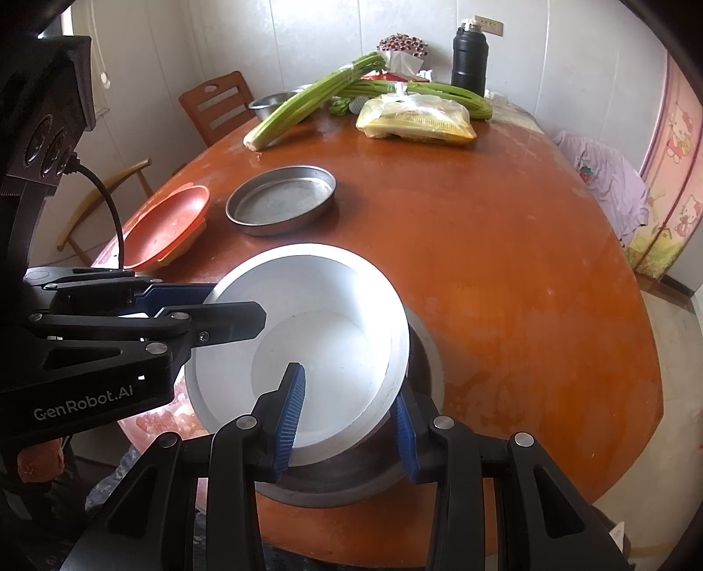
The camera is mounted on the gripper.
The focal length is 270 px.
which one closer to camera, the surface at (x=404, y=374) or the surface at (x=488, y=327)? surface at (x=404, y=374)
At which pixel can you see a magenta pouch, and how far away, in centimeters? No magenta pouch visible
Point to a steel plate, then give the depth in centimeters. (x=282, y=199), 33cm
